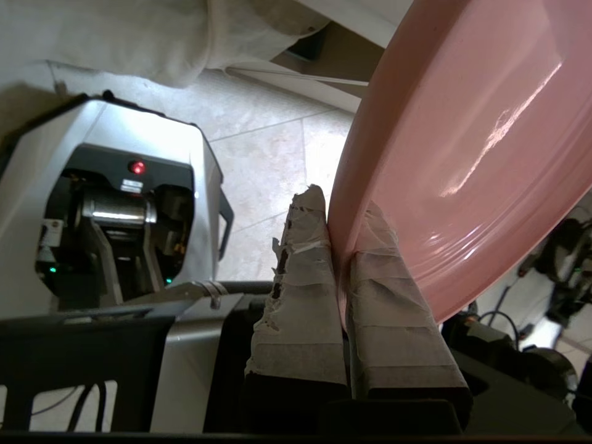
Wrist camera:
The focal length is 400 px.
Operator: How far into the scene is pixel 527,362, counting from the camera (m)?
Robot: Roughly 0.530 meters
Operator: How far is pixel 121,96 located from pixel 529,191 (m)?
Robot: Roughly 1.075 meters
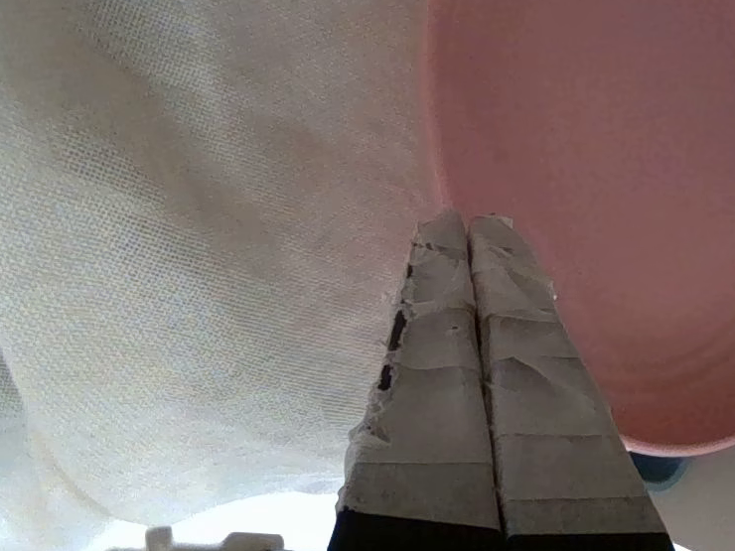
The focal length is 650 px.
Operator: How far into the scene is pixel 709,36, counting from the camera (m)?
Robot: Roughly 0.210 meters
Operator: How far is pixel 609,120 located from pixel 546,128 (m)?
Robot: Roughly 0.025 meters
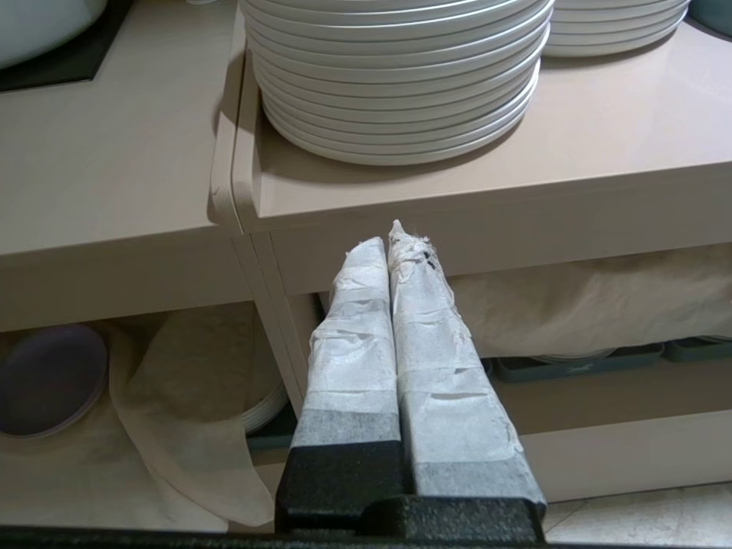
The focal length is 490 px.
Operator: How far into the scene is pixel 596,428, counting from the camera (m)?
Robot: Roughly 0.745 meters
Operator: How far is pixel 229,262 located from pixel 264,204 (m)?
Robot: Roughly 0.057 meters
